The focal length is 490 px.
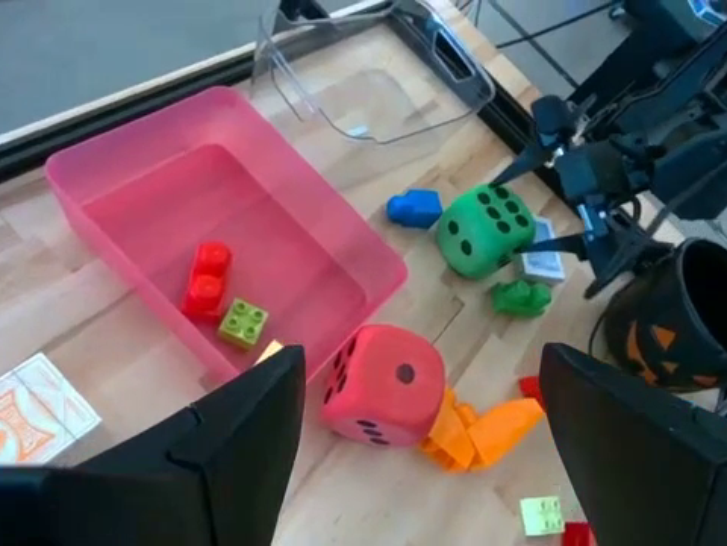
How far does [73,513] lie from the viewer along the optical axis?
0.128ft

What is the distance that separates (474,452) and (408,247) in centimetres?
22.9

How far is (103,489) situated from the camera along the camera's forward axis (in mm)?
42

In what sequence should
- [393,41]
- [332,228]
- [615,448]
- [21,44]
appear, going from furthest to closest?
[21,44], [393,41], [332,228], [615,448]

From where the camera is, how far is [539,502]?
46.1 cm

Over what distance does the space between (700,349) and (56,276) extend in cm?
61.5

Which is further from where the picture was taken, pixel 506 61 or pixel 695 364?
pixel 506 61

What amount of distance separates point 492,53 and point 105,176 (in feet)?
2.104

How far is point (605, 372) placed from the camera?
8.6cm

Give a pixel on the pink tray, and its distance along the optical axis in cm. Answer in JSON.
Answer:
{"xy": [121, 167], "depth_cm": 43.6}

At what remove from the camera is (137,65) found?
1.559 m

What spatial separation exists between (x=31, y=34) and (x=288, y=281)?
4.935ft

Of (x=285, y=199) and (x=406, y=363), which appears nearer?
(x=406, y=363)

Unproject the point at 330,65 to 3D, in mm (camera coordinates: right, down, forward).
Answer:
(-42, -270, 645)

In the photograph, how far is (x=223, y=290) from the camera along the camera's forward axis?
416 mm

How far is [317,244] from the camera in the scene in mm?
507

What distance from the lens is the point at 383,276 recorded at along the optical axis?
0.480 meters

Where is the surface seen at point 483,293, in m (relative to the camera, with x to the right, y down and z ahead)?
(0.142, 0.024, 0.572)

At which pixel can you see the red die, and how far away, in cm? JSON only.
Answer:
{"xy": [382, 384], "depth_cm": 37.9}

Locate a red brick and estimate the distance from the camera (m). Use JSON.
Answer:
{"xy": [209, 279], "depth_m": 0.407}
